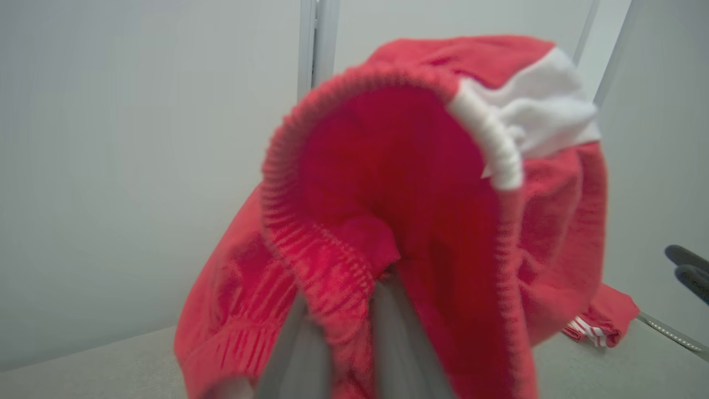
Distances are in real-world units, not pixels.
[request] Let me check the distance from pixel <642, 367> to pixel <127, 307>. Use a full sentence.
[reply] The Euclidean distance from pixel <642, 367> to pixel <127, 307> measures 754 mm.
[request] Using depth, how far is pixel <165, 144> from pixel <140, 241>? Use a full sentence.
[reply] The distance from pixel <165, 144> to pixel <140, 241> is 149 mm.
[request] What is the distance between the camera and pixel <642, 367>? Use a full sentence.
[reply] Measured from the camera, pixel <642, 367> is 348 mm away.
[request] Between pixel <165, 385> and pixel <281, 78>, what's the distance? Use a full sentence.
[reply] A straight line from pixel <165, 385> to pixel <281, 78> would be 406 mm long.
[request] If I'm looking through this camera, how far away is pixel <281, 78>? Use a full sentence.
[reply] The z-distance from the camera to pixel <281, 78> is 427 mm.
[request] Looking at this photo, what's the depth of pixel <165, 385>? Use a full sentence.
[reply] The photo places pixel <165, 385> at a depth of 250 mm.
